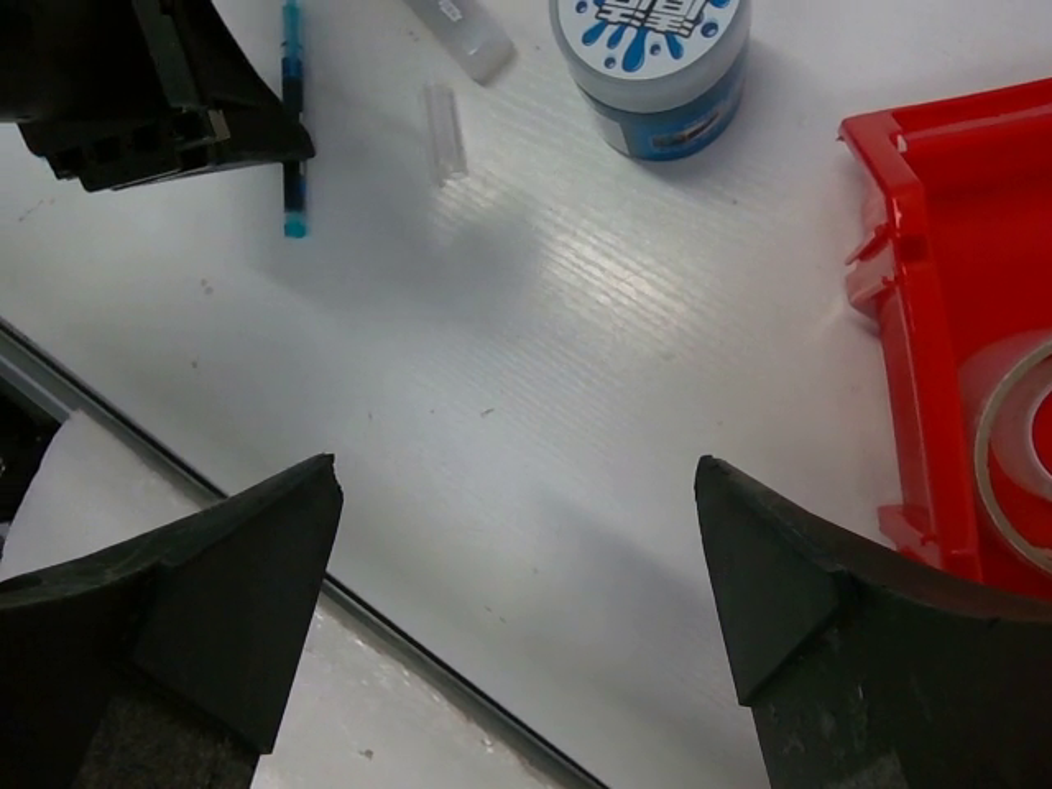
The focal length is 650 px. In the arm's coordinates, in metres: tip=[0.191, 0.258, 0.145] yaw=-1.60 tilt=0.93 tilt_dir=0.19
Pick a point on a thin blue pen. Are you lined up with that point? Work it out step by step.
Thin blue pen: pixel (290, 97)
Spot straight below the gripper: (616, 443)
Gap right in the image ~ -0.155 m
Gap up in the image ~ 0.164 m
Image right, in the arm's axes = (cos(yaw), sin(yaw)) = (cos(-1.60), sin(-1.60)) = (-0.029, -1.000)
Image up, in the arm's axes = (-sin(yaw), cos(yaw)) = (1.000, -0.029)
Move = gap right * image right + gap up * image up = -0.155 * (-0.029, -1.000) + 0.164 * (1.000, -0.029) = (0.168, 0.150) m
New position = tip + move = (0.191, 0.258) + (0.168, 0.150) = (0.359, 0.408) m
Distance to move = sqrt(0.168**2 + 0.150**2) = 0.225 m
Lined up (within 0.02 m)? 0.225 >= 0.02, so no
